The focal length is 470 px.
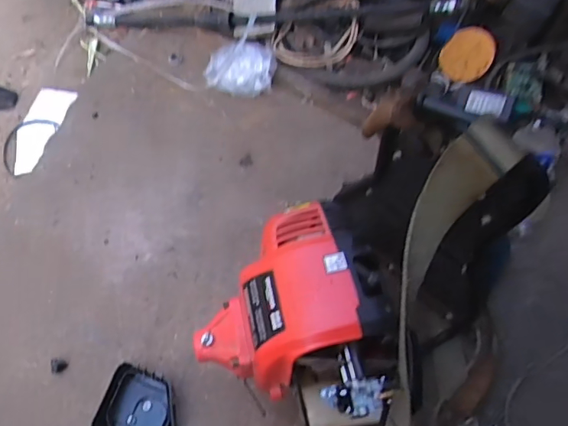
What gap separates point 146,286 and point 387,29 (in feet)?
2.370

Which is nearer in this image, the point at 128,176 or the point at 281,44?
the point at 128,176

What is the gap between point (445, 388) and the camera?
726 millimetres

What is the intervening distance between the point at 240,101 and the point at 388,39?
1.130 ft

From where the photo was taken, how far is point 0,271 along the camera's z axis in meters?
0.787

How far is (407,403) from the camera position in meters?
0.500

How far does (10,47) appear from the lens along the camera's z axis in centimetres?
123.1

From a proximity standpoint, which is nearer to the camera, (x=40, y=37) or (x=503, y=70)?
(x=503, y=70)

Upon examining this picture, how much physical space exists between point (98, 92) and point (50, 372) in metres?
0.567

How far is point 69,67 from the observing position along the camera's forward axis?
1178 mm

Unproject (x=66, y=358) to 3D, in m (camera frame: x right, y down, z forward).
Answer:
(-0.345, 0.230, 0.723)

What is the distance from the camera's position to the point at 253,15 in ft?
3.256

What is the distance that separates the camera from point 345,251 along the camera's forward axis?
505mm

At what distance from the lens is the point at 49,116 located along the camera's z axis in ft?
3.604

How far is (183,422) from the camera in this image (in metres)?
0.698

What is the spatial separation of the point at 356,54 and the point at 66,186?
2.165 feet

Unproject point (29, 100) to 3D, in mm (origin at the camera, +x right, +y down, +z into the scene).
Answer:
(-638, -282, 1126)

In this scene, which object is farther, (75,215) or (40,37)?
(40,37)

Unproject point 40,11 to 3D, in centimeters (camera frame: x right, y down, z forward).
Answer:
(-71.6, -59.3, 131.8)

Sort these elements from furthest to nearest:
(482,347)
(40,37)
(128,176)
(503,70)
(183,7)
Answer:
1. (40,37)
2. (183,7)
3. (503,70)
4. (128,176)
5. (482,347)

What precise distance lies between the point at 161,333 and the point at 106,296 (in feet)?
0.376

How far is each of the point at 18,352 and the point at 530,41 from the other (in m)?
1.136

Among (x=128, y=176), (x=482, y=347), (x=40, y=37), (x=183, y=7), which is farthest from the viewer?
(x=40, y=37)
